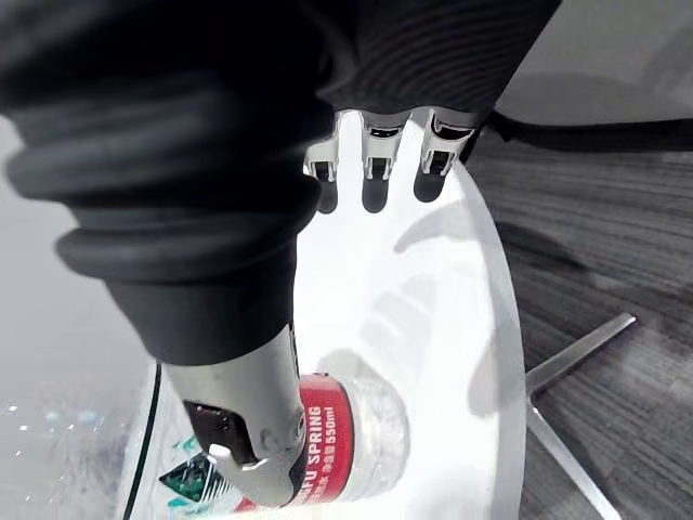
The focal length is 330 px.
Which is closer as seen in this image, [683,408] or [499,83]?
[499,83]

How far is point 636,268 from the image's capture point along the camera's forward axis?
22.00 inches

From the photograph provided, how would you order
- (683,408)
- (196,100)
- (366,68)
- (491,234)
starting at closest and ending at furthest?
(196,100) → (366,68) → (491,234) → (683,408)

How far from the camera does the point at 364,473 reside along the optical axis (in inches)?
7.07

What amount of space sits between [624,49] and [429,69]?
407mm

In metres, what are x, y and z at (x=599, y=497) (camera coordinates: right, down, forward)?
(0.410, 0.354, 0.503)

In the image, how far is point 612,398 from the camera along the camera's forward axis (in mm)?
529

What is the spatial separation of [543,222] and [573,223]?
0.197ft

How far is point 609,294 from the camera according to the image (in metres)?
0.578

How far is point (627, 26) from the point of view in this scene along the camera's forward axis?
0.950 feet

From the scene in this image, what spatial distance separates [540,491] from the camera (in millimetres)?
566

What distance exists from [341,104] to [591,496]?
0.713 meters

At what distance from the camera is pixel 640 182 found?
23.14 inches

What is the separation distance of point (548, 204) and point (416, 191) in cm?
70.1

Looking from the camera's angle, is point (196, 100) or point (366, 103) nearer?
point (196, 100)

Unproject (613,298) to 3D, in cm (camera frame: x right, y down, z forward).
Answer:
(48.3, 4.6, 57.2)

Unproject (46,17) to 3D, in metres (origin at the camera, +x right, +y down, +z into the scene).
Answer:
(-0.033, -0.029, 0.035)

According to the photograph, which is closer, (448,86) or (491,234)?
(448,86)

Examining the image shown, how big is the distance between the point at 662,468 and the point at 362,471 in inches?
22.12

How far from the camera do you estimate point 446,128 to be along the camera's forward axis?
0.382 ft

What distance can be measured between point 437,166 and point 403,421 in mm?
134

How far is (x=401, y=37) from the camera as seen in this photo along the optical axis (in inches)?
2.20

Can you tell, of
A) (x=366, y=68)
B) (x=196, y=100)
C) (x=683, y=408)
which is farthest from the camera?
(x=683, y=408)
